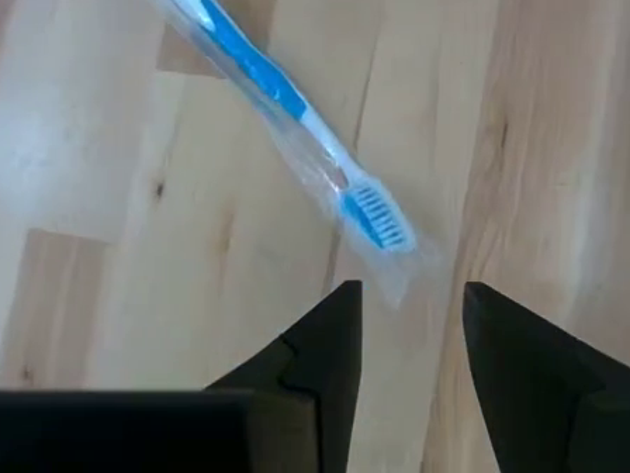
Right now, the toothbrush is 2.4 in from the gripper tips.
